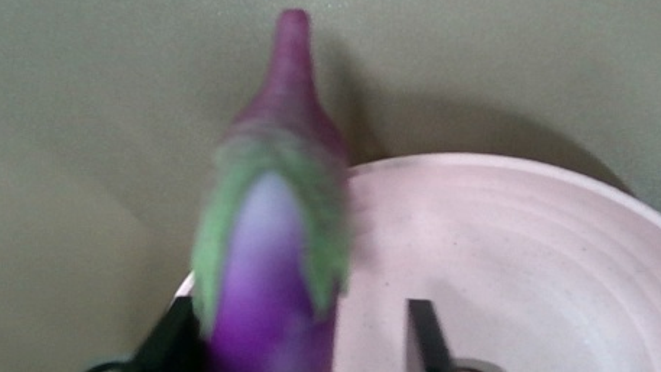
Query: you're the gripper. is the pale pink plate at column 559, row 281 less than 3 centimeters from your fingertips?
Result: no
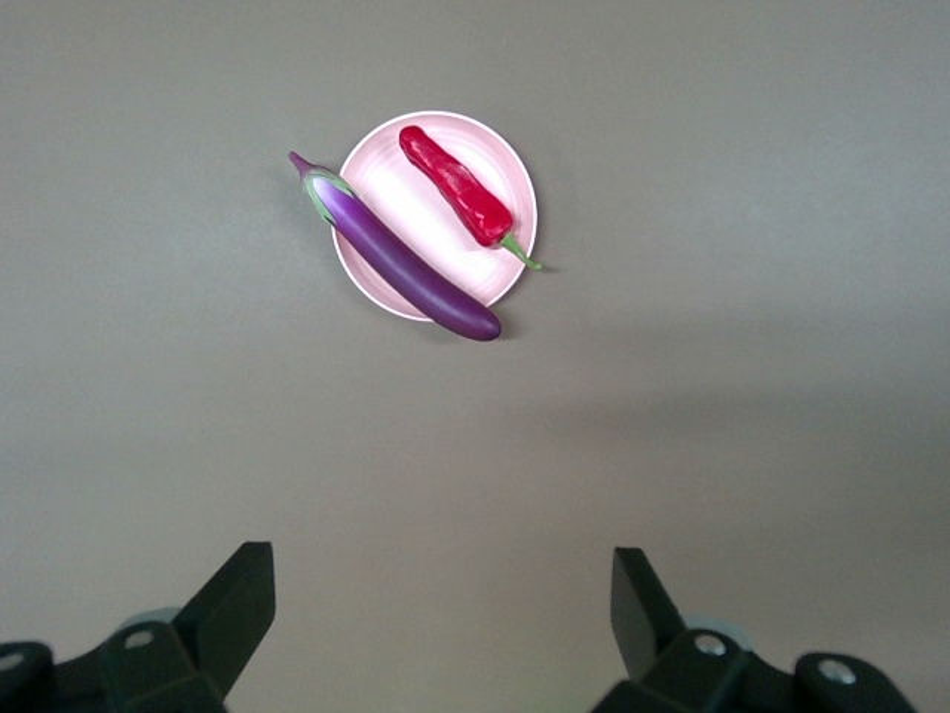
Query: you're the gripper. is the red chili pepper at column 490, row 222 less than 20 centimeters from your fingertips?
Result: no
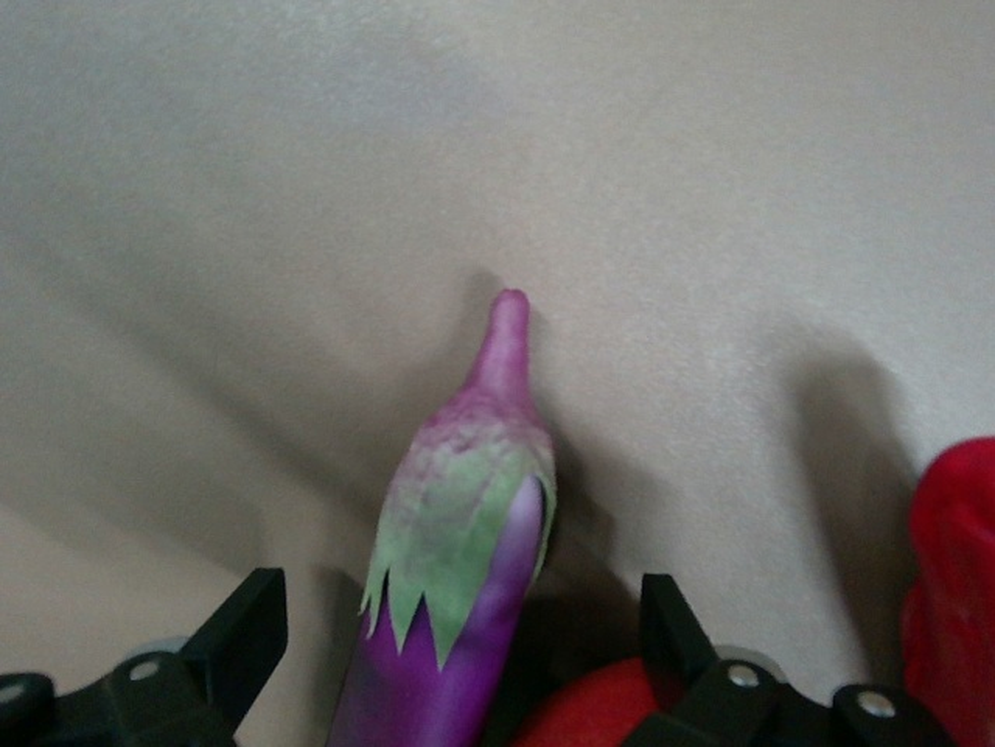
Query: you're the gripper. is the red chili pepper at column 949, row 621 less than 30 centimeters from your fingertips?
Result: yes
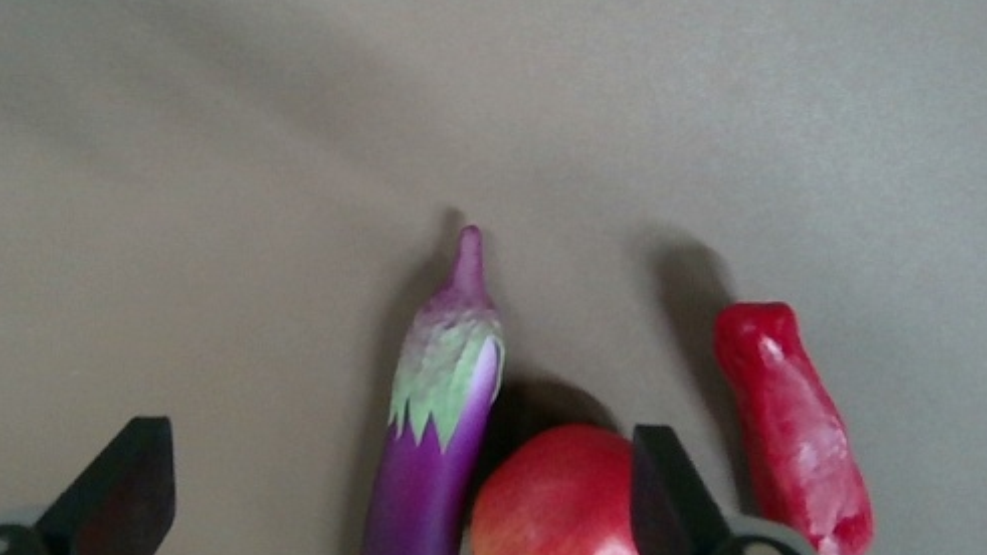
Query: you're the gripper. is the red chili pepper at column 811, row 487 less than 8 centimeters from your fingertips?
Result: no
